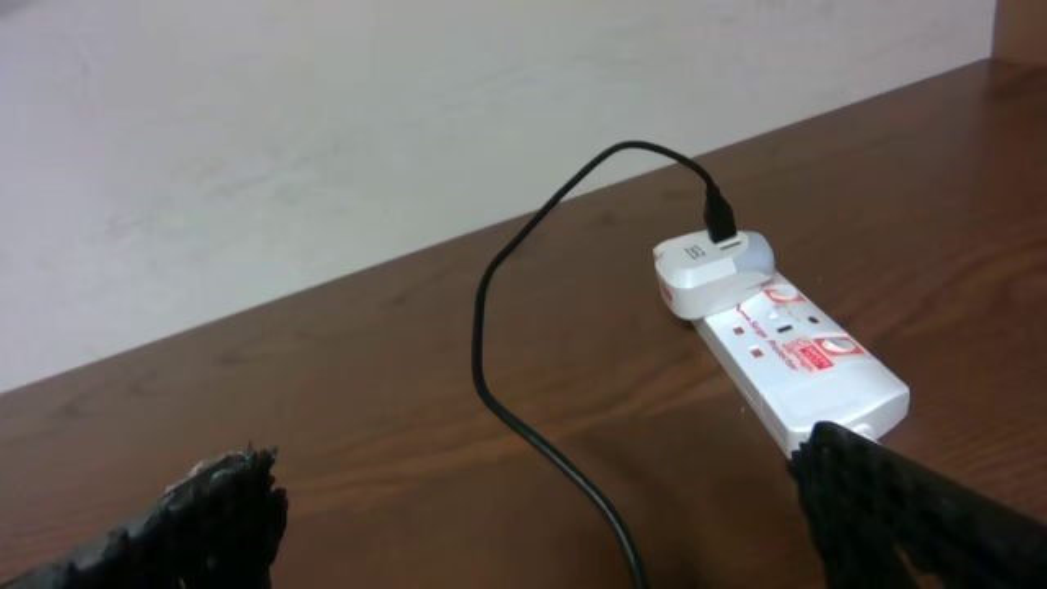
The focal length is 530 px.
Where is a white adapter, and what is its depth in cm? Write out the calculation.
Location: (714, 275)
Edges: (661, 284), (772, 256)
Span in the image = sqrt((772 - 661)**2 + (284 - 256)**2) = 114 px
Real span ~ 6.9 cm
Distance = focal length * real span / span in the image = 530 * 6.9 / 114 = 32.1 cm
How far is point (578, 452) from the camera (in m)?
0.31
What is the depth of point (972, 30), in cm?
56.2
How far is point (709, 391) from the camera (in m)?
0.32
